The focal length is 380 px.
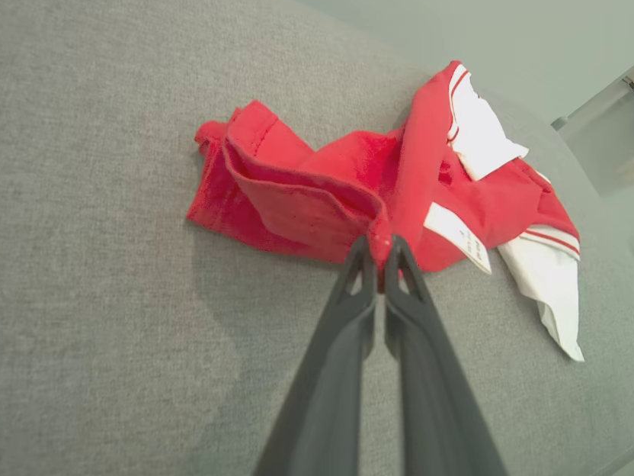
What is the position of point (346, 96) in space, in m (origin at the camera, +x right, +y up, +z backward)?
(0.025, 0.121, -0.315)

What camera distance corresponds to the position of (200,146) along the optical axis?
21.9 cm

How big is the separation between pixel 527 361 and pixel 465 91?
27.9 cm

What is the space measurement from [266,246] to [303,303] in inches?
1.47

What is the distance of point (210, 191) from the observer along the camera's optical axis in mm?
197

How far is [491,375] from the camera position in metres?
0.25

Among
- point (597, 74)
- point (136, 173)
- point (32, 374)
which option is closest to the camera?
point (32, 374)

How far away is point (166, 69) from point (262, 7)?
14.7cm

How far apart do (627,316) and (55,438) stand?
0.52 m

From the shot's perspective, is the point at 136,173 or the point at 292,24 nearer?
the point at 136,173

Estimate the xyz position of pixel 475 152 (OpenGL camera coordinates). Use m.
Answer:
(0.149, 0.081, -0.332)

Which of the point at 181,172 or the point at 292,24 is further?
the point at 292,24

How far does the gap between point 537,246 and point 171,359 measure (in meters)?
0.31

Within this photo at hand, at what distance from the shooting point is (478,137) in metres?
0.35

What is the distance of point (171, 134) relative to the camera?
0.22 m

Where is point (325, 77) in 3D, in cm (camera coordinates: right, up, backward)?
(0.8, 13.7, -31.5)

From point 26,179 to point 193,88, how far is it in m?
0.11

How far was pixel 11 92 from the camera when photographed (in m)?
0.19

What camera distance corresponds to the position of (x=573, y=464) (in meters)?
0.27

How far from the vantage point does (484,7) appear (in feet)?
2.36

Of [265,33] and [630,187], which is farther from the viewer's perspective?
[630,187]

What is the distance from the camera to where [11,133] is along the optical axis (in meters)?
0.18

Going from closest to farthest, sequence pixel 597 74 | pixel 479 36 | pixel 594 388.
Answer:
pixel 594 388 < pixel 479 36 < pixel 597 74
